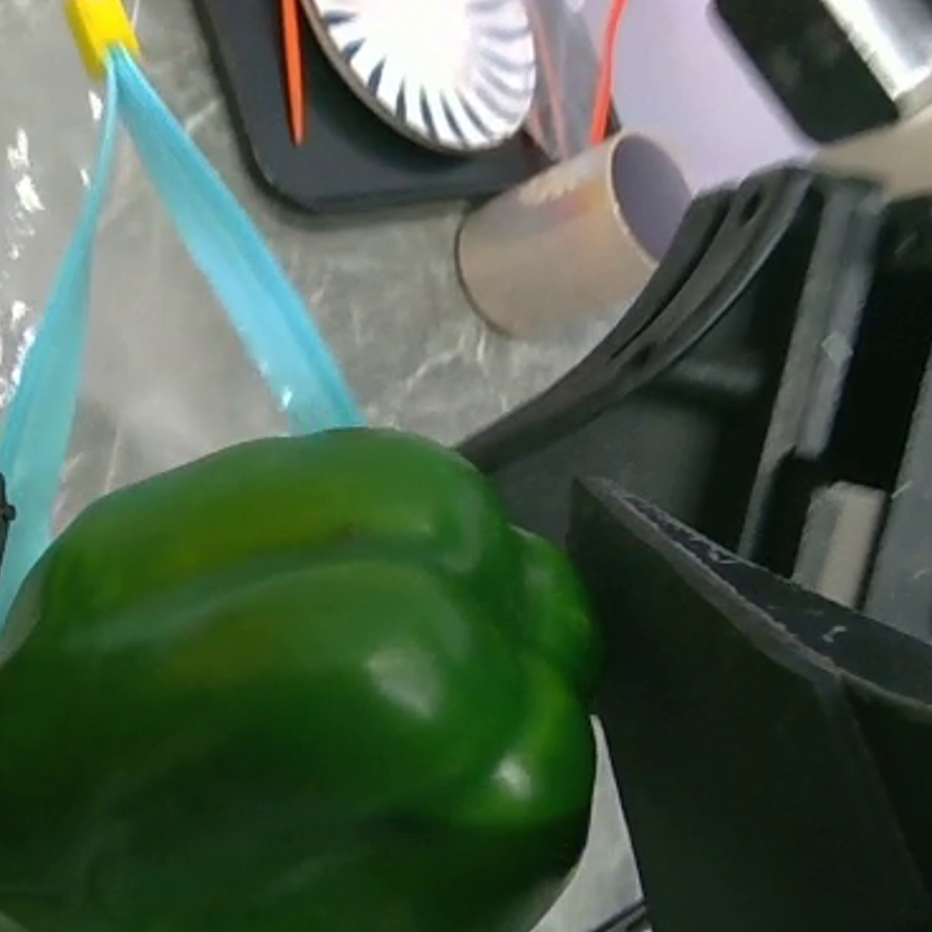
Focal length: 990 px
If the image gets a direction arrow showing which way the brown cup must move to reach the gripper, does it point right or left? Left
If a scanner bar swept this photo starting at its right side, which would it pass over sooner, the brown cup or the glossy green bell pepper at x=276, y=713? The brown cup
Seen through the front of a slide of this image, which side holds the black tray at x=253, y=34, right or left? Left
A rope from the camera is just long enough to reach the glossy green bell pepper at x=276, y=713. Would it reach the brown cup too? No
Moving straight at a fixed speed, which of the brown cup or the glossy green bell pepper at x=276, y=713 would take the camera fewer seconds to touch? The glossy green bell pepper
